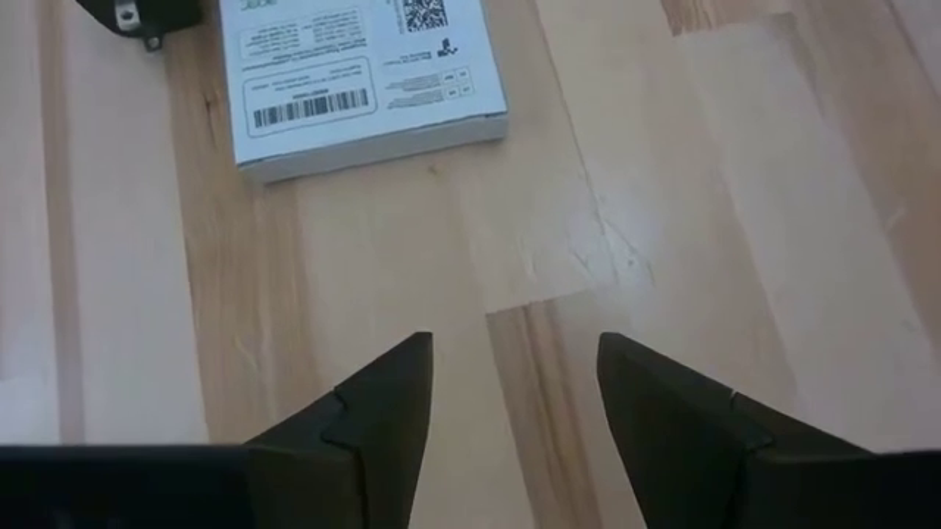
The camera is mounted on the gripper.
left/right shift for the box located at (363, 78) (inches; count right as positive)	-2
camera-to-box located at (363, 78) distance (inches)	6
